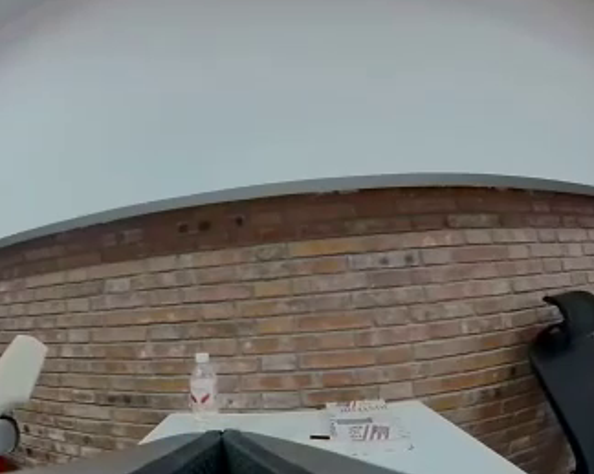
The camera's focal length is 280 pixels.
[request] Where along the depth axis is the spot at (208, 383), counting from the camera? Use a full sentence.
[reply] In camera coordinates, the spot at (208, 383) has a depth of 57.6 cm.
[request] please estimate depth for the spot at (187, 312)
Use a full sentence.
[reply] Along the camera's viewing axis, the spot at (187, 312) is 82.4 cm out.
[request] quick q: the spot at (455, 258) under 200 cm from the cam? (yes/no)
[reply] Yes.
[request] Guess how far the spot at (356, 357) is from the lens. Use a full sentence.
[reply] As far as I can tell, the spot at (356, 357) is 82.4 cm from the camera.
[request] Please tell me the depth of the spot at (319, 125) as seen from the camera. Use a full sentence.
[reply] From where the picture was taken, the spot at (319, 125) is about 86.0 cm away.
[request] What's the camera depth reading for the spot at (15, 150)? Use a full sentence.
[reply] Measured from the camera, the spot at (15, 150) is 76.5 cm away.
